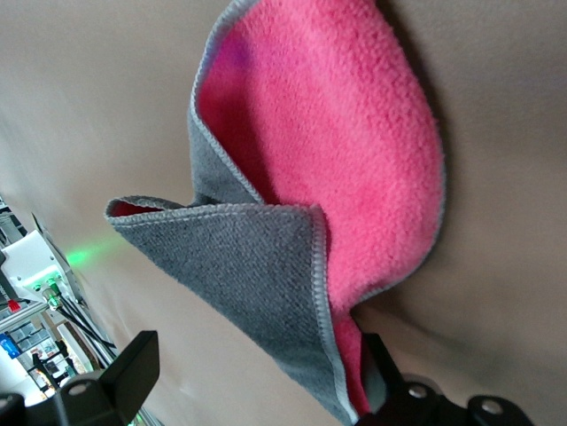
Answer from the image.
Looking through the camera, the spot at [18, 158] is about 27 inches away.
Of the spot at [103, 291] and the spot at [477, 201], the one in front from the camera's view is the spot at [477, 201].
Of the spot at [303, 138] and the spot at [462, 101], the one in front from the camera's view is the spot at [462, 101].
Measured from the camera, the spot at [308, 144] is 5 inches away.
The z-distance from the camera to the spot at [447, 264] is 5 inches.
